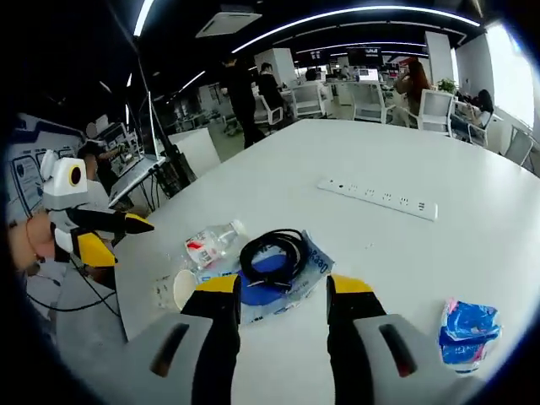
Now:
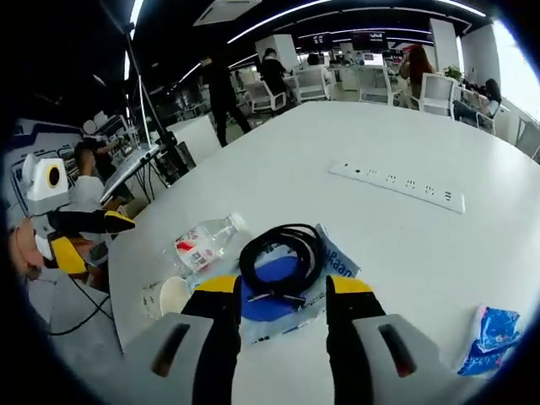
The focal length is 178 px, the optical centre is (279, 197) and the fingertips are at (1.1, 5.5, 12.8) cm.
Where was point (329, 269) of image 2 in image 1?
[311, 264]
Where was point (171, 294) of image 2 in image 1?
[183, 283]
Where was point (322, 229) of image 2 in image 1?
[307, 234]
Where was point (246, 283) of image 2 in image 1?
[245, 275]
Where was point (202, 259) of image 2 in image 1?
[208, 257]
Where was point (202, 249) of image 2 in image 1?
[209, 248]
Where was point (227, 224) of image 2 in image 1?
[229, 229]
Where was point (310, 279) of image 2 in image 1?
[296, 272]
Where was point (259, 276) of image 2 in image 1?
[255, 268]
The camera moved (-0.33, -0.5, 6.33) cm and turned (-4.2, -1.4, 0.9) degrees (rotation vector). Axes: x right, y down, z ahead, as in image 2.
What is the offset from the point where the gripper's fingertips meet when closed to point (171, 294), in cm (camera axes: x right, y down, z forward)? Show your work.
Match in image 1: (183, 283)
Lens distortion: too large to triangulate
Depth by eye: about 17.2 cm
Right of the camera: about -13.8 cm
Down from the camera: about 12.4 cm
Offset = (right, down, depth) - fingertips = (-13.8, 12.4, 17.2) - (1.1, 5.5, 12.8) = (-14.9, 6.9, 4.4) cm
Would closing now pinch that exact spot? no
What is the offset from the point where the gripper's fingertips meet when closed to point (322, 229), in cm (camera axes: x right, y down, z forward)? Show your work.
Match in image 1: (307, 234)
Lens distortion: too large to triangulate
Depth by eye: about 23.5 cm
Right of the camera: about 5.9 cm
Down from the camera: about 4.4 cm
Offset = (right, down, depth) - fingertips = (5.9, 4.4, 23.5) - (1.1, 5.5, 12.8) = (4.8, -1.1, 10.7) cm
Would closing now pinch that exact spot? no
